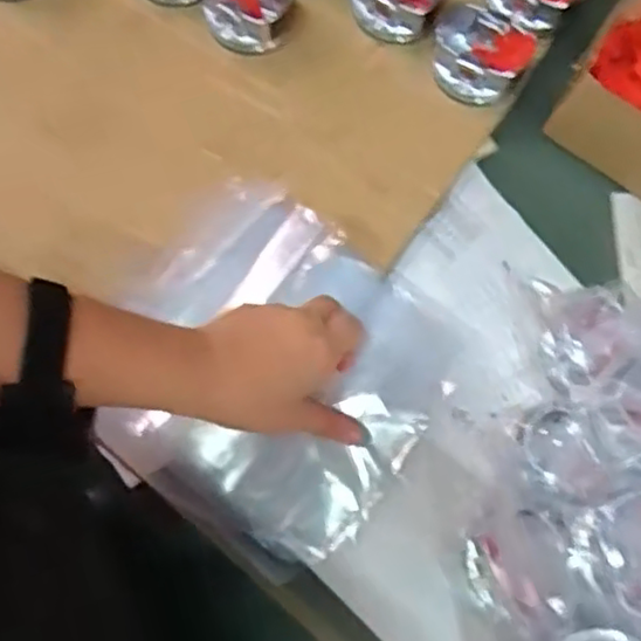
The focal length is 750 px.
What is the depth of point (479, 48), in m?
0.562
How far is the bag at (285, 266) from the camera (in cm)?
52.1
